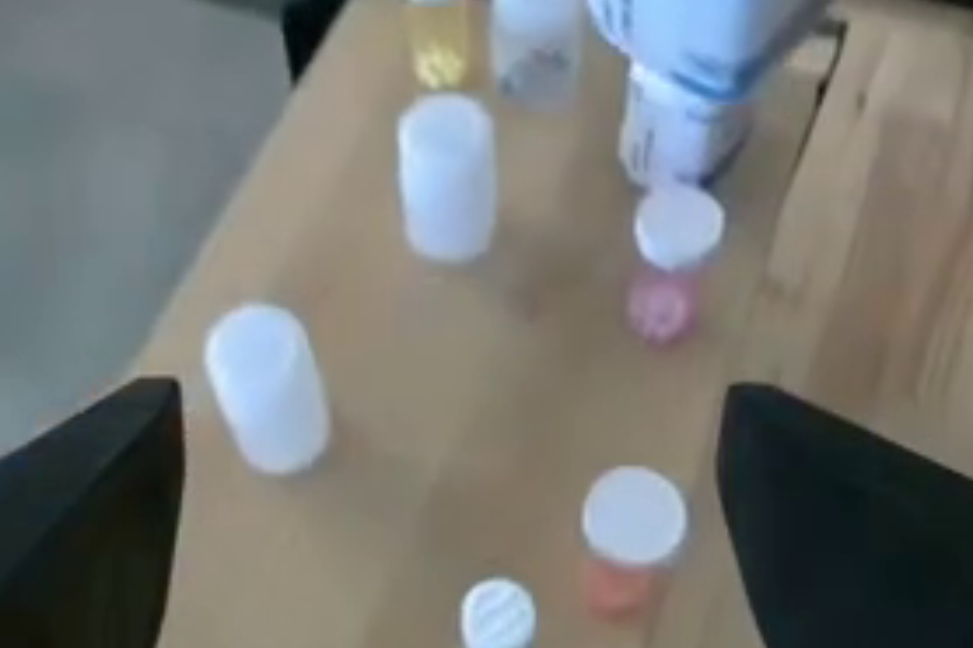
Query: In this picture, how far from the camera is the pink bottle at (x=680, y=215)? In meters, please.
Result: 0.348 meters
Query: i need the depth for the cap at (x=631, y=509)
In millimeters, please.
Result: 300 millimeters
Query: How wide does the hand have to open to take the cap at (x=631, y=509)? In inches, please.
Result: 1.0 inches
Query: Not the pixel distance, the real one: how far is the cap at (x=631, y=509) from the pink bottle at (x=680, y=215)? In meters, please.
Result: 0.096 meters
